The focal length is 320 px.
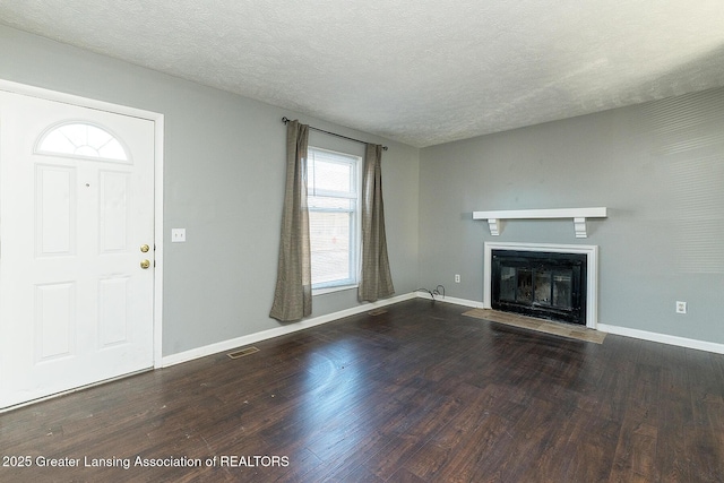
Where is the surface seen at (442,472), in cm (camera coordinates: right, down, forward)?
(40, 115, 159)

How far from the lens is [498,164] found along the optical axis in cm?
457

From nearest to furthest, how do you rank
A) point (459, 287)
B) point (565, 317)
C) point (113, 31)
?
point (113, 31)
point (565, 317)
point (459, 287)

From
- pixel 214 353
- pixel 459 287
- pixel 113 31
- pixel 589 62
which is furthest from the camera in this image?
pixel 459 287

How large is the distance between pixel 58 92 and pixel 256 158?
4.99 ft

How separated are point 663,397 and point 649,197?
7.20ft

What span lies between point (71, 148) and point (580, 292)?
5130 mm

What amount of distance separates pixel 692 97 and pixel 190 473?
5.15m

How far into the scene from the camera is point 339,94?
321cm

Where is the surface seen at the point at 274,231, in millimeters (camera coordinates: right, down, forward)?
(-971, -113, 3545)

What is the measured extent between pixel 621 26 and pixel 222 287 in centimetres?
375

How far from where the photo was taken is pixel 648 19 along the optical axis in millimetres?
2037

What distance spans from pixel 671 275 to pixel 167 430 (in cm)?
467

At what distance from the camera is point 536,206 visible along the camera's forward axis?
13.9 feet

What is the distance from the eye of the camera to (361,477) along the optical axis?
1.56 m

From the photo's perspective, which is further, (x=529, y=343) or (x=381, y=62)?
(x=529, y=343)

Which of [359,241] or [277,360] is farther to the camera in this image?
[359,241]

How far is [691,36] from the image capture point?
2.21 m

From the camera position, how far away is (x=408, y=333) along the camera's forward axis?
3.68 m

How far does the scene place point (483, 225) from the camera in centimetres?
471

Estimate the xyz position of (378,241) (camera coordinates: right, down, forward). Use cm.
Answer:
(24, 0, 466)

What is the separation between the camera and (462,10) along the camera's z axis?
1961 millimetres
